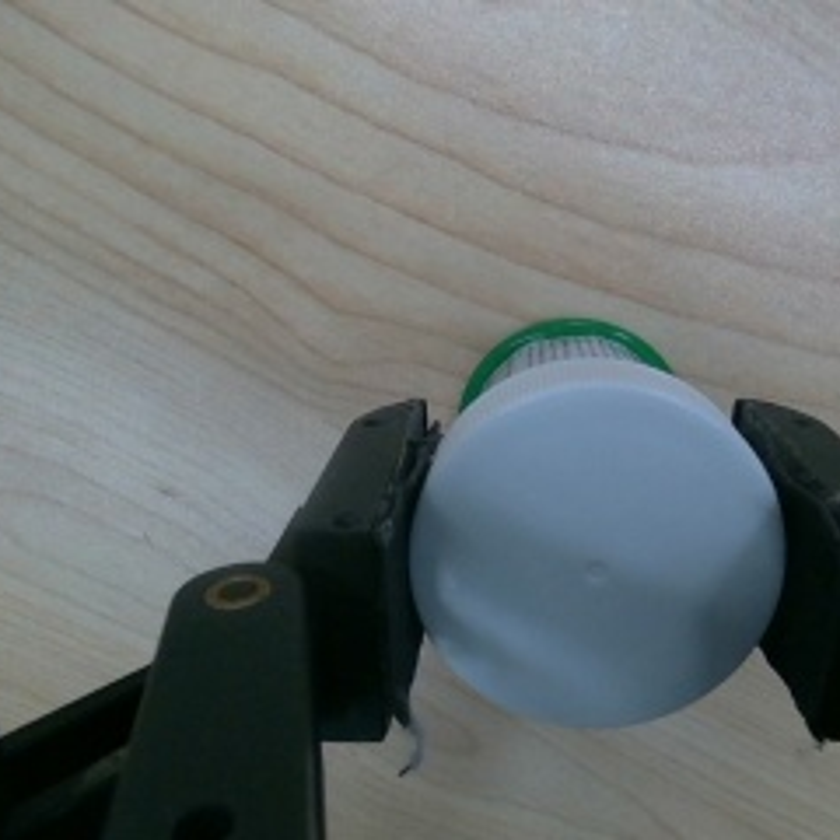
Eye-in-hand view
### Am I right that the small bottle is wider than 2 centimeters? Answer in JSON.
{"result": true}

